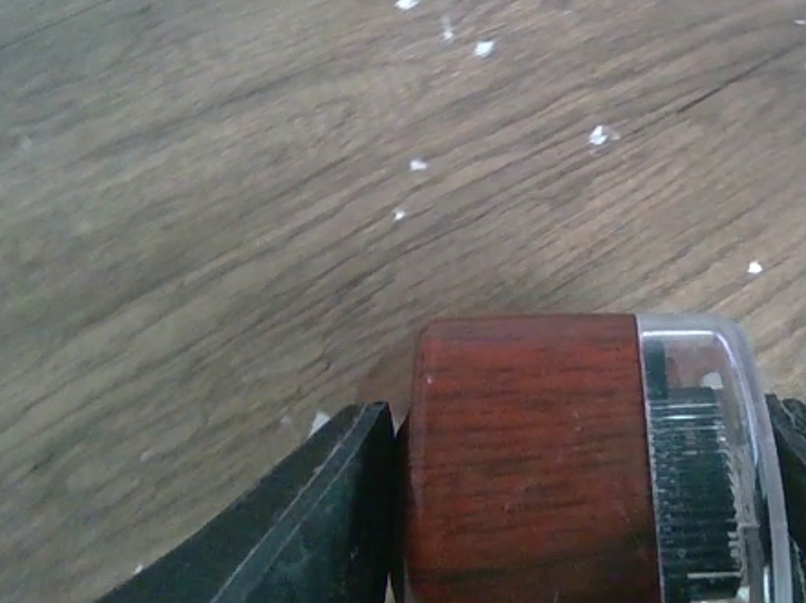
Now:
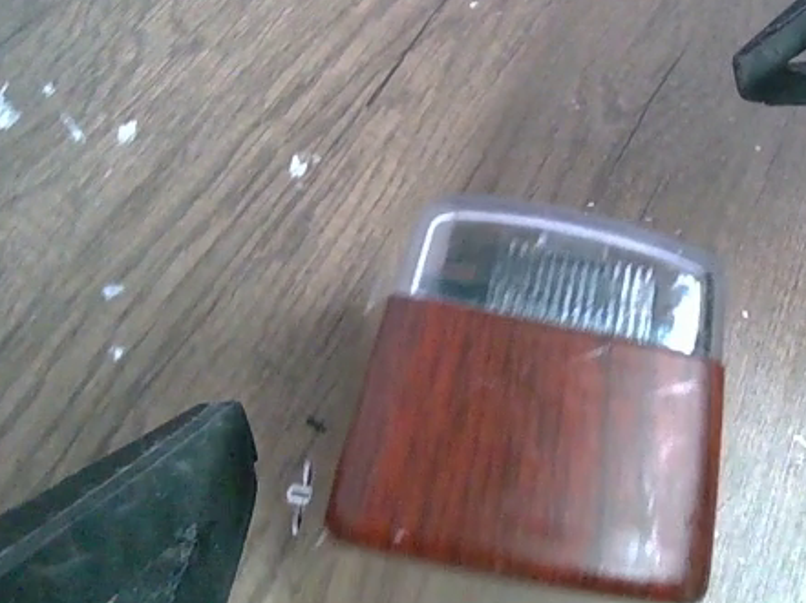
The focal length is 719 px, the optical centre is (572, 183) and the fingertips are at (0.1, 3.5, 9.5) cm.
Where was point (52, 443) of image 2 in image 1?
[326, 257]
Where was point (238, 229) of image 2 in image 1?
[529, 164]
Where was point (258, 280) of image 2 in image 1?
[525, 212]
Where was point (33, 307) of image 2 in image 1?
[361, 150]
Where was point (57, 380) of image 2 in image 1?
[351, 213]
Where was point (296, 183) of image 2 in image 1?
[590, 149]
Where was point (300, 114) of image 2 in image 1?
[620, 94]
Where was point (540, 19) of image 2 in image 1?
out of view
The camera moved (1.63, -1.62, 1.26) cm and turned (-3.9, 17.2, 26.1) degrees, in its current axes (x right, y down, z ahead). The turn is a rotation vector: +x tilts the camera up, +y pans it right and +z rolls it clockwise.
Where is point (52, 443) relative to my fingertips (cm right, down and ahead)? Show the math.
Match in image 1: (326, 257)
Lens distortion: too large to triangulate
Estimated depth ≈ 23.2 cm
Right of the camera ≈ -17.1 cm
Down from the camera ≈ 8.5 cm
From the fingertips = (right, down, depth) - fingertips = (-17.1, 8.5, 23.2) - (0.1, 3.5, 9.5) = (-17.2, 5.0, 13.7) cm
Would the fingertips close on that exact spot? no
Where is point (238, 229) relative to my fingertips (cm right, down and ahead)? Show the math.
Match in image 1: (529, 164)
Lens distortion: small
Corrected for the turn = (529, 164) rotated by (3.9, -17.2, -26.1) degrees = (293, 187)
Parallax in x = 293 - 238 = 55 px
Pixels from centre = 293 - 572 = -279 px
Depth = (focal length · move right - pixels from centre · move ahead) / parallax = (719 · 1.63 - (-279) · 1.26) / 55 = (1171.97 - (-351.54)) / 55 = 1523.51 / 55 = 27.7 cm
Right of the camera = (x - centre x) · depth / focal length = (238 - 572) · 27.7 / 719 = -12.9 cm
Down from the camera = (y - centre y) · depth / focal length = (229 - 183) · 27.7 / 719 = 1.8 cm
From the fingertips = (right, down, depth) - fingertips = (-12.9, 1.8, 27.7) - (0.1, 3.5, 9.5) = (-13.0, -1.7, 18.2) cm
Would the fingertips close on that exact spot? no
